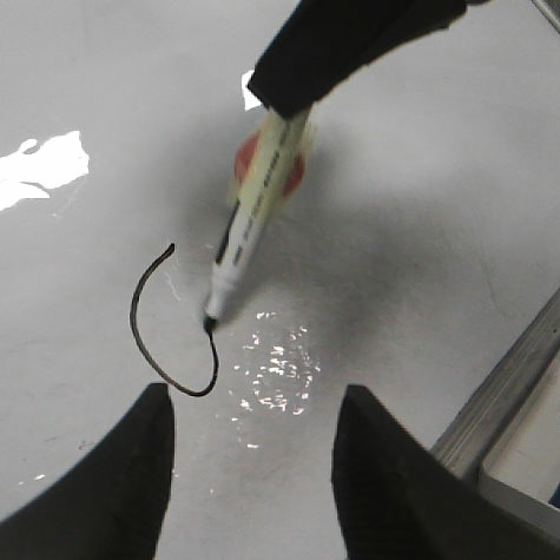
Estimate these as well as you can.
### Relative to where the hand is now, is the spot @ (538, 349) left or right? Tell me briefly.
Right, no doubt.

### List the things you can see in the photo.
I can see a marker held by something black, a curved dark line on a shiny grey surface, black gripper fingers at the bottom edge, and part of a grey and white object at the right.

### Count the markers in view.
There is one marker in view.

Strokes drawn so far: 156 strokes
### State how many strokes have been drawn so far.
156 strokes

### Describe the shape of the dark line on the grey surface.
An open curve, like a U

